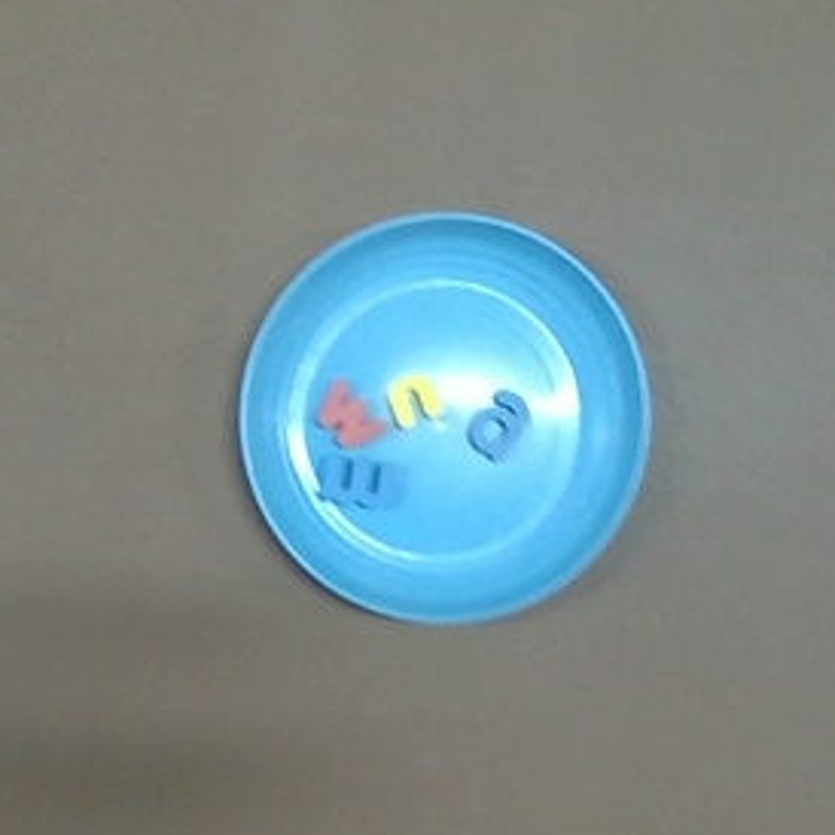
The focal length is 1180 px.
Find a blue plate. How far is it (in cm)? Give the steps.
Location: (446, 409)
Endpoints: (301, 274), (590, 563)
Span in the image = √((590 − 301)² + (563 − 274)²) = 409 px
Physical span ≈ 19.8 cm
Depth = focal length × physical span / span in the image = 1180 × 19.8 / 409 = 57.1 cm
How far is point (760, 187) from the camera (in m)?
0.579
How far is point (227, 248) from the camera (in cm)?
59.3
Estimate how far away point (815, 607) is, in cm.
59.4
